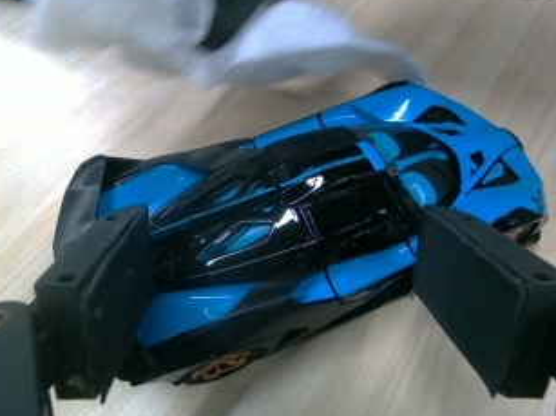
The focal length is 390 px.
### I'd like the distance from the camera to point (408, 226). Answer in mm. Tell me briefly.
Point (408, 226) sits 99 mm from the camera.

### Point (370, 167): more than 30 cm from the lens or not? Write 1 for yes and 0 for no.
0

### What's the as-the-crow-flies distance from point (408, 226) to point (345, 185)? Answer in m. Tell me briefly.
From point (408, 226) to point (345, 185) it is 0.019 m.

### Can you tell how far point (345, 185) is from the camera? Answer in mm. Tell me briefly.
The depth of point (345, 185) is 105 mm.

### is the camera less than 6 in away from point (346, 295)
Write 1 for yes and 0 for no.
1

